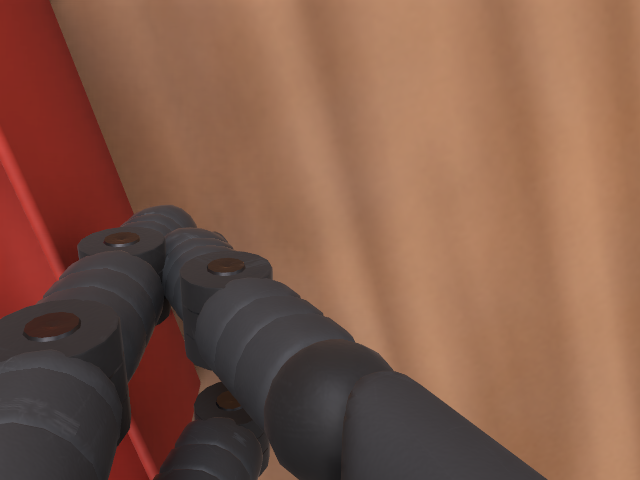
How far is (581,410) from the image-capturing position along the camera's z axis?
0.692ft

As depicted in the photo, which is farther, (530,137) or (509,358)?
(509,358)

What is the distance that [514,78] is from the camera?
0.168 meters

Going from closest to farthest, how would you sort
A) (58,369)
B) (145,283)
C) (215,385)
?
(58,369) → (145,283) → (215,385)

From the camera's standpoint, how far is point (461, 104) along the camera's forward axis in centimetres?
17.0

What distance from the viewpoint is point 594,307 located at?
196 millimetres

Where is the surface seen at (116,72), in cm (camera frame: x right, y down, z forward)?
(-5.7, -4.7, 16.1)

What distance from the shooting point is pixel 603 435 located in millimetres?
216

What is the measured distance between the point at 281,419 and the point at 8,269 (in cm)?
14.1

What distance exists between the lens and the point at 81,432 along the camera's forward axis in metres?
0.064

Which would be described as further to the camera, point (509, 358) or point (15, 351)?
point (509, 358)

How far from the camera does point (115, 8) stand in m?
0.156

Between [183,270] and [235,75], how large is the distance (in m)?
0.083

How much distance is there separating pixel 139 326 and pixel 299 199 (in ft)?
0.303

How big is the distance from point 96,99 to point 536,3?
0.419ft

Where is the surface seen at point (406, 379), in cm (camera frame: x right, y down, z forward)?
(1.0, 1.7, 6.9)

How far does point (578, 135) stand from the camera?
0.175 metres

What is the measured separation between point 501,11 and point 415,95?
0.033 metres

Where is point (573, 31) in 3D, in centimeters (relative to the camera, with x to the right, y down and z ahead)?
(7.3, -6.0, 16.4)

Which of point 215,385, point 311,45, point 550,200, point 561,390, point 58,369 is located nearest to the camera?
point 58,369

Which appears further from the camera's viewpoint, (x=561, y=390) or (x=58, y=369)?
(x=561, y=390)

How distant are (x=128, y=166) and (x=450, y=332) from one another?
0.387 feet

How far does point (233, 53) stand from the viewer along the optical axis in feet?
0.529
